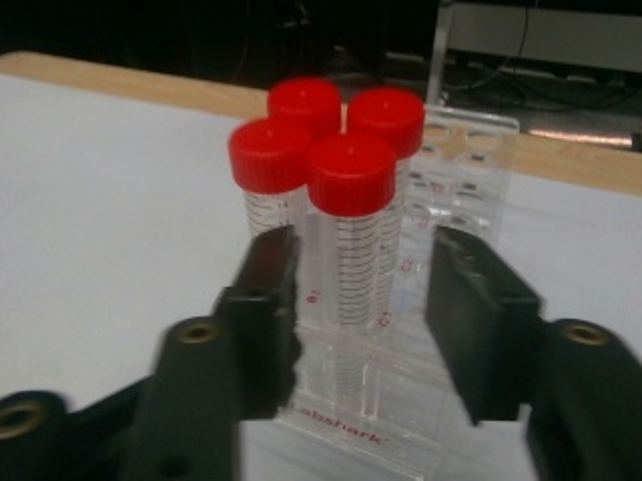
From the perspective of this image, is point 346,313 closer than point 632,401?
No

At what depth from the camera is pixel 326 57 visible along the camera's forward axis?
2.001 m

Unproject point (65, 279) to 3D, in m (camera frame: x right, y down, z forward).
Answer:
(-0.146, 0.022, 0.247)

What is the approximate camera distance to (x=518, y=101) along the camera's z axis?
171.2cm

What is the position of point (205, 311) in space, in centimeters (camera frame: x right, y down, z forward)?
(-6.0, 3.7, 22.7)

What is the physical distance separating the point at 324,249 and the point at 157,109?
0.363 meters

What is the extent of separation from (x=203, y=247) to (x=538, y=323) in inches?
8.61

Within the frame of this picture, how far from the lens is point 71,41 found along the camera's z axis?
1349mm

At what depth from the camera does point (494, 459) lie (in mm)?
169

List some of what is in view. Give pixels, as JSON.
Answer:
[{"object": "clear plastic rack", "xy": [468, 169]}]

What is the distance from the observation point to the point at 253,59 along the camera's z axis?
1.520 metres

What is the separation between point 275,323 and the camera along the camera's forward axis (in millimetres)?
74

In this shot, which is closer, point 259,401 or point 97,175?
point 259,401

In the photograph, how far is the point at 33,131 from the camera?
37.8cm

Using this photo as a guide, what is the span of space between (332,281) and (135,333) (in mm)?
157

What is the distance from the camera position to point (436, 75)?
154.9 centimetres

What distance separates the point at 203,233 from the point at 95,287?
2.68 inches

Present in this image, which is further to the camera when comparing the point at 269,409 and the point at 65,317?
the point at 65,317
